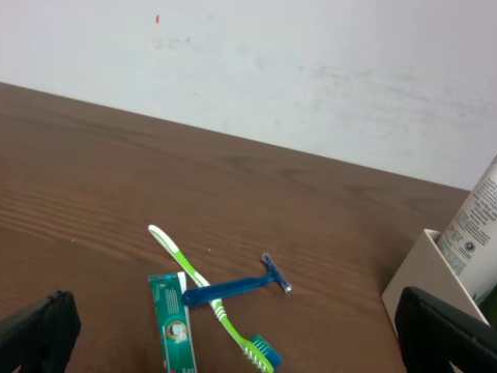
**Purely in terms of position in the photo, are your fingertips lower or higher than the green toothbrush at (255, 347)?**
higher

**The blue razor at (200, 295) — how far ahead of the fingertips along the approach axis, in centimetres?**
14.7 centimetres

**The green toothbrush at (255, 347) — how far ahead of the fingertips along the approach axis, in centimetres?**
11.2 centimetres

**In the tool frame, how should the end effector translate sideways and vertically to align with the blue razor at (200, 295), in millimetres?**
24 millimetres left, 138 millimetres down

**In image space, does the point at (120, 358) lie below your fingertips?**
yes

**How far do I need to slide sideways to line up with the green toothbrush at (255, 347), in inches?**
0.8 inches right

